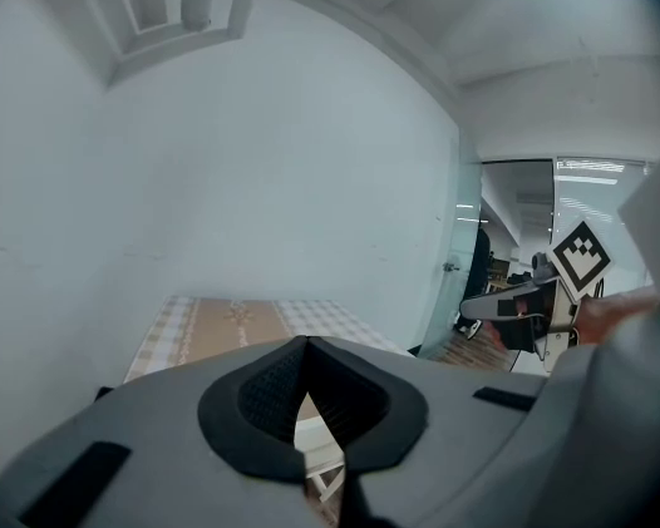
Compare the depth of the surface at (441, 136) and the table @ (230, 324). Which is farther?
The surface at (441, 136).
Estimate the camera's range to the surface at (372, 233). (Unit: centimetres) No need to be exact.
~117 centimetres.
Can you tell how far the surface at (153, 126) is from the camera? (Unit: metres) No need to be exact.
~0.44 metres.
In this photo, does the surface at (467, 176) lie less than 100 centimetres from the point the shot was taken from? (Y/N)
N.
